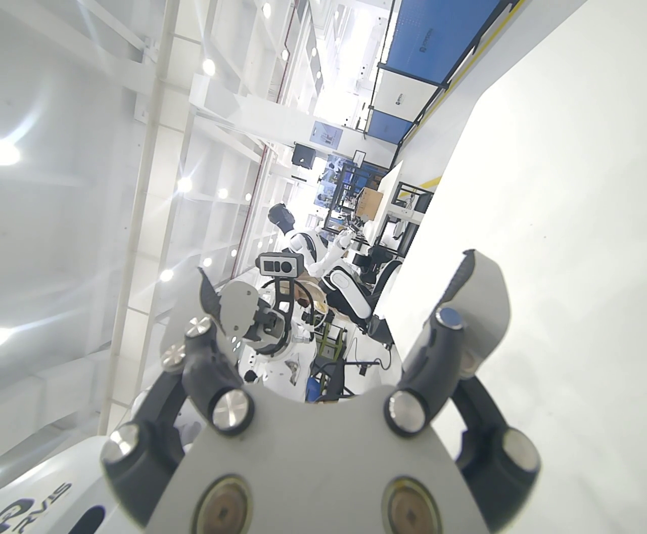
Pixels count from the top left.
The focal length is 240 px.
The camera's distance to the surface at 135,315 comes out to 11 ft.
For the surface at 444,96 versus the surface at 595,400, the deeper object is the surface at 444,96.
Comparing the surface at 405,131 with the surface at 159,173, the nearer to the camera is the surface at 159,173.
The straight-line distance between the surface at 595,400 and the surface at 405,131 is 17 ft.
